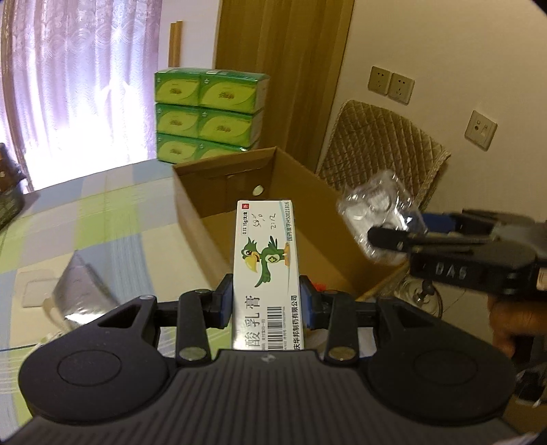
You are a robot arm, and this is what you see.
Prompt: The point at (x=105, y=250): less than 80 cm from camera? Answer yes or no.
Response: yes

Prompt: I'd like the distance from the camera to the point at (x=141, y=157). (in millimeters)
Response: Close to 1411 mm.

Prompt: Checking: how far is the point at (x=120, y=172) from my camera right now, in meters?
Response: 0.583 m.

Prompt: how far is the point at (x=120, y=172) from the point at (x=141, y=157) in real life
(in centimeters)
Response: Somewhere around 95.1 cm.

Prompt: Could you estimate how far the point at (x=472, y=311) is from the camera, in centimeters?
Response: Approximately 55.6 cm.

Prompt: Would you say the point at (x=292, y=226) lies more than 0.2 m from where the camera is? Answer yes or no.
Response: no

